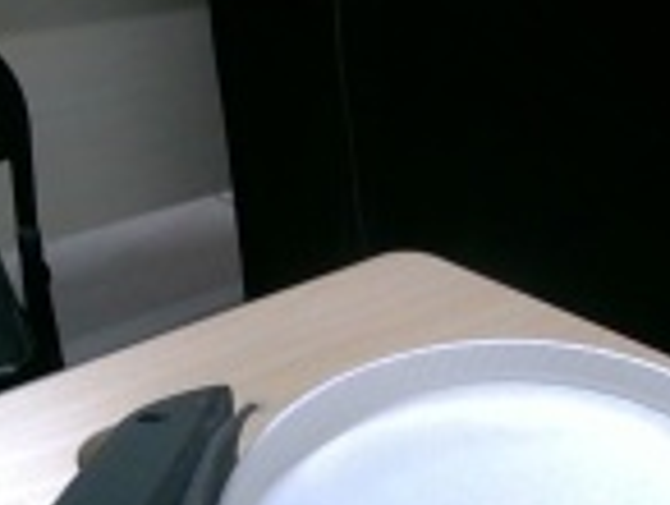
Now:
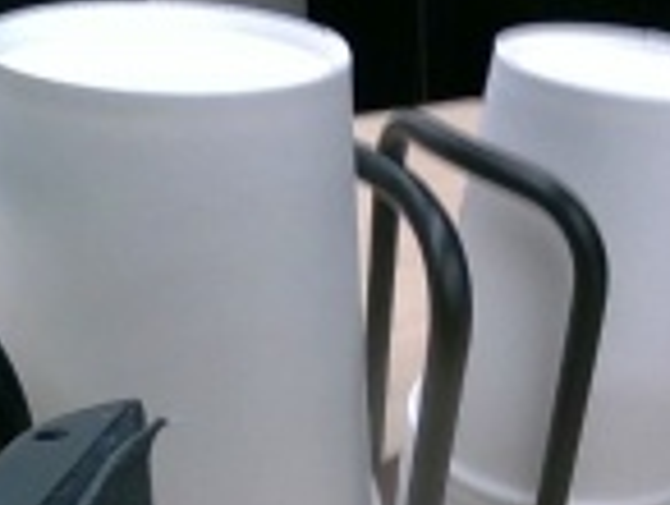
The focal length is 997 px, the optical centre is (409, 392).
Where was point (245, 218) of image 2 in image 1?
out of view
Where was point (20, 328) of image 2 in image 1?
out of view
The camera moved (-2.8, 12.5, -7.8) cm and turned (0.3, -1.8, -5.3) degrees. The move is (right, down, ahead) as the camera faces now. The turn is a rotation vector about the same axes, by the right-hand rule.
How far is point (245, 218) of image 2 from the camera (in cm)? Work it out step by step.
Match in image 1: out of view, so can't triangulate
Depth ≈ 13.7 cm
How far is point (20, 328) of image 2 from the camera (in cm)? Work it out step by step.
Match in image 1: out of view, so can't triangulate
Depth ≈ 14.5 cm
